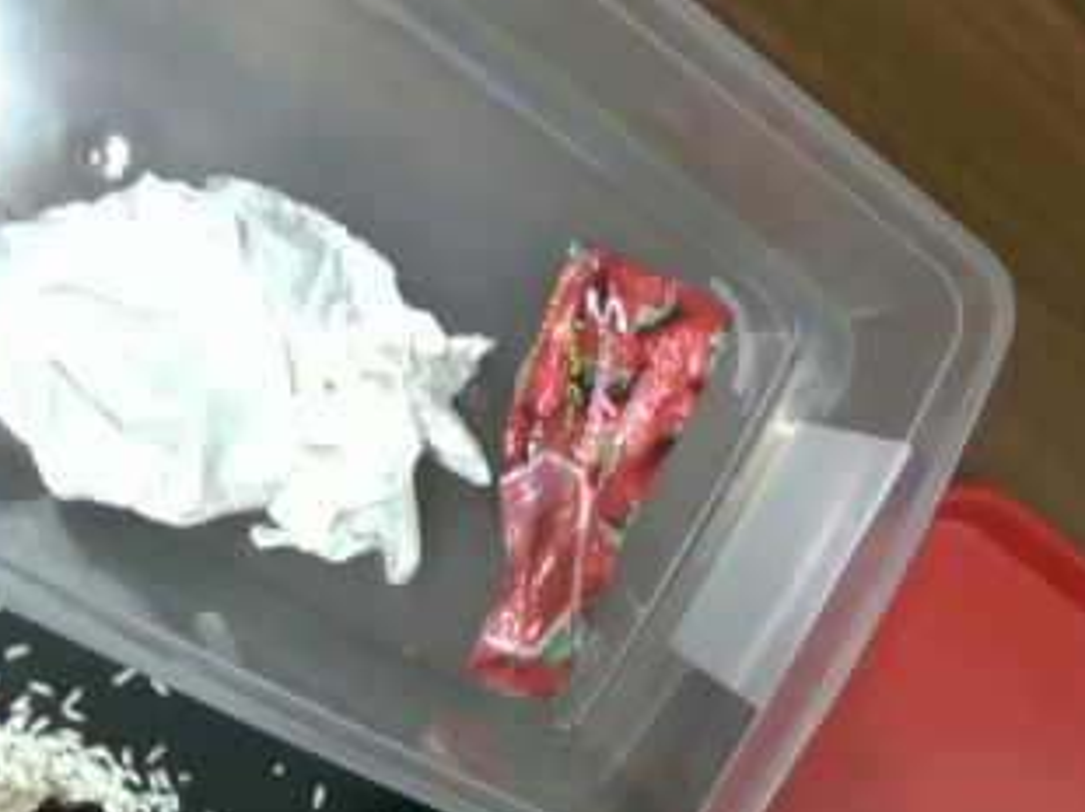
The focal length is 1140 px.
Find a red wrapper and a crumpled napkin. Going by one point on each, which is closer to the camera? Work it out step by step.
Red wrapper: at (586, 460), depth ≈ 34.6 cm
Crumpled napkin: at (197, 369), depth ≈ 29.3 cm
Depths: 29.3 < 34.6
Closer: crumpled napkin
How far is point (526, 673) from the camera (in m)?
0.35
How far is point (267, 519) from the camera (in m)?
0.33
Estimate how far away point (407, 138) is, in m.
0.34
